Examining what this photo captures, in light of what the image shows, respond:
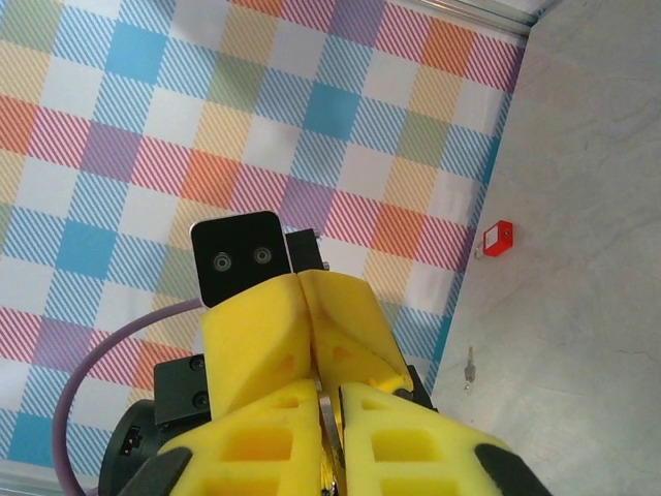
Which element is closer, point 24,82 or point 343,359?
point 343,359

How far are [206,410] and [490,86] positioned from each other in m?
0.793

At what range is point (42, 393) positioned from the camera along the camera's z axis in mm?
716

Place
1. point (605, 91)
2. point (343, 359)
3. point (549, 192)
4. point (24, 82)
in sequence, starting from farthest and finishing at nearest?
point (24, 82), point (549, 192), point (605, 91), point (343, 359)

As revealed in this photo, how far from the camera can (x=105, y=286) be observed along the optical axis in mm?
713

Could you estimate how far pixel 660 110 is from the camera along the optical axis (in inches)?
15.26

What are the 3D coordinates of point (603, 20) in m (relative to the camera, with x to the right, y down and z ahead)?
(0.351, -0.289, 0.507)

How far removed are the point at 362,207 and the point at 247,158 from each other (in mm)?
223

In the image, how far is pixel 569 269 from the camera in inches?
17.77

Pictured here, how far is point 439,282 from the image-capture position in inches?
30.04

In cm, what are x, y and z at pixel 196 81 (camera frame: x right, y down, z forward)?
(-22.6, -29.5, 70.7)

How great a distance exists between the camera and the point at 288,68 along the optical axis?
0.720 meters

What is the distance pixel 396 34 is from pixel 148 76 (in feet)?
1.469

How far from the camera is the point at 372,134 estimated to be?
0.739m

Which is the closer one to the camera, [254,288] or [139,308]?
[254,288]

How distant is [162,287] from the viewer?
0.720m

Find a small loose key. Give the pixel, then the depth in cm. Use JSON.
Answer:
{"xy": [470, 365], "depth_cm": 60.4}

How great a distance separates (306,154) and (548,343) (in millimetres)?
485

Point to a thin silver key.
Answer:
[326,421]
